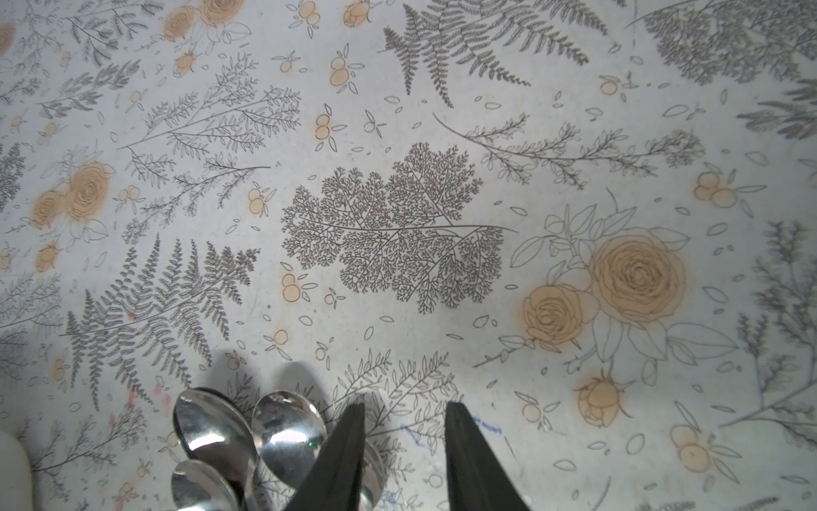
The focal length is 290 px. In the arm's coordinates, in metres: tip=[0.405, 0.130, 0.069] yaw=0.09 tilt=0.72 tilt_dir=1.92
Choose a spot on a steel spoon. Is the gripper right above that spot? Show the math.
Steel spoon: at (200, 488)
Where the gripper would land: (427, 387)
Gap right in the picture ~ -0.117 m
Gap up in the picture ~ -0.050 m
Picture right, in the arm's axes = (cos(yaw), sin(yaw)) = (cos(0.09), sin(0.09)) = (0.996, 0.090)
Picture up, in the arm's axes = (-sin(yaw), cos(yaw)) = (-0.090, 0.996)
Move = gap right * picture right + gap up * picture up = -0.117 * (0.996, 0.090) + (-0.050) * (-0.090, 0.996) = (-0.112, -0.060) m
New position = tip + move = (0.405, 0.130) + (-0.112, -0.060) = (0.293, 0.070) m
Length of the move = sqrt((-0.112)**2 + (-0.060)**2) = 0.127 m
Lined up (within 0.02 m)? 0.127 >= 0.02, so no
